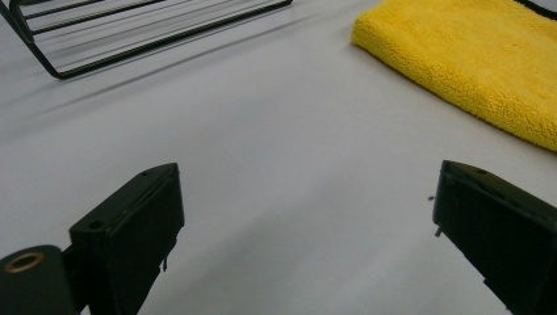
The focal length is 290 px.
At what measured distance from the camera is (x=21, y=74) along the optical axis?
185mm

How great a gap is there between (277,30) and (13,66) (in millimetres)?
187

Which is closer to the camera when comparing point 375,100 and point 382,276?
point 382,276

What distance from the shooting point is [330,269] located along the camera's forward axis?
0.13m

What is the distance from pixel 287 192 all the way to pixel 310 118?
5.5cm

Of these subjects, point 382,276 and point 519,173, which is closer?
point 382,276

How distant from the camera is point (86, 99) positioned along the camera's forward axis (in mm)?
177

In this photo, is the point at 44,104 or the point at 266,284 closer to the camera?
the point at 266,284

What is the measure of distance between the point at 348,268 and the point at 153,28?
8.76 inches

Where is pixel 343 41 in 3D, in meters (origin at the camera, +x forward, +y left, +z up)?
(0.230, -0.054, 0.094)

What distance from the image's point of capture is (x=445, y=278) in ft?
0.42

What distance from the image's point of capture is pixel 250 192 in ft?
0.48

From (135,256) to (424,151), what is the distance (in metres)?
0.16

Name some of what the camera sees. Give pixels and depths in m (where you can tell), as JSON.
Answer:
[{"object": "wire rack", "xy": [132, 33]}, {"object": "yellow cloth", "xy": [480, 72], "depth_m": 0.197}]

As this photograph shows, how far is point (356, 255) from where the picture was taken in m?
0.13

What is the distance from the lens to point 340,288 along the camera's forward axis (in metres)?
0.12

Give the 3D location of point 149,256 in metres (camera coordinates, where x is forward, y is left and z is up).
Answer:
(0.073, 0.033, -0.026)

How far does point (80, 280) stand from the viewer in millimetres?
59
